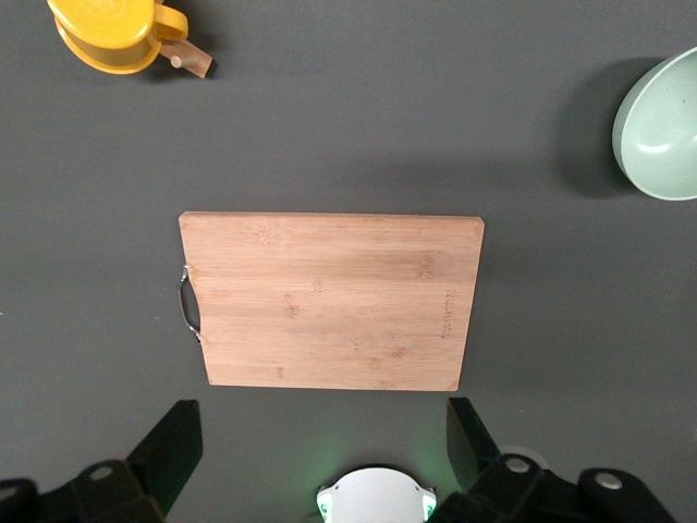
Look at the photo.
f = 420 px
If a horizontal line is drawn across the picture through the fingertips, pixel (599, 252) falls above it.
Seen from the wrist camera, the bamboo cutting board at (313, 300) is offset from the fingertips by 3.6 cm to the left.
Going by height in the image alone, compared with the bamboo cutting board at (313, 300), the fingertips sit lower.
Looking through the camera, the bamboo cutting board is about 49.7 cm away.
